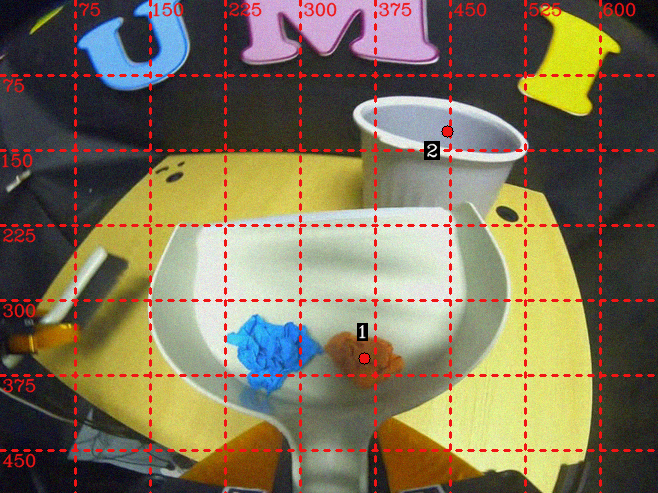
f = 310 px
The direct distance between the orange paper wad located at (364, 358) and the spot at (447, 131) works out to 35 centimeters.
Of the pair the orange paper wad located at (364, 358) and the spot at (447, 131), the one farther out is the spot at (447, 131).
